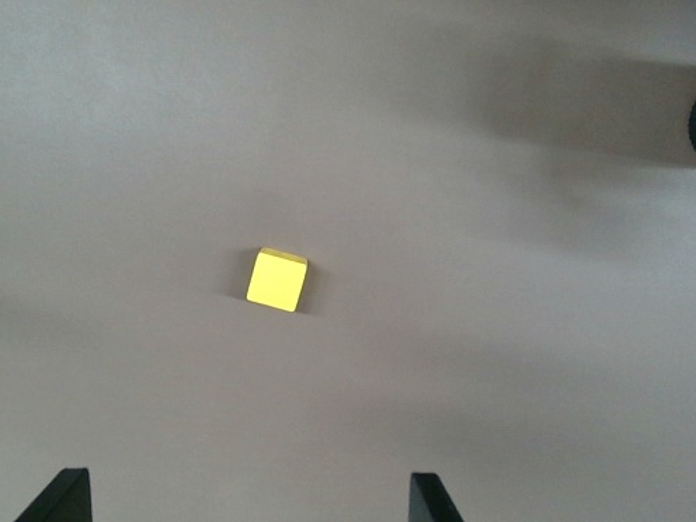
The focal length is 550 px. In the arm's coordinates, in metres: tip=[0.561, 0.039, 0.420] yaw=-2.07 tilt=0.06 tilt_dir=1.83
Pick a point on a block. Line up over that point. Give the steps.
Block: pixel (275, 279)
Spot straight below the gripper: (294, 288)
Gap right in the picture ≈ -0.017 m
Gap up in the picture ≈ 0.009 m
Picture right, in the arm's axes = (cos(yaw), sin(yaw)) = (cos(-2.07), sin(-2.07)) = (-0.479, -0.878)
Picture up, in the arm's axes = (-sin(yaw), cos(yaw)) = (0.878, -0.479)
Move = gap right × picture right + gap up × picture up = -0.017 × (-0.479, -0.878) + 0.009 × (0.878, -0.479) = (0.016, 0.011) m
Target = tip + move = (0.561, 0.039) + (0.016, 0.011) = (0.577, 0.050) m
Length of the move = √(0.016² + 0.011²) = 0.019 m
Lined up before the move (within 0.02 m)? 0.019 < 0.02, so yes
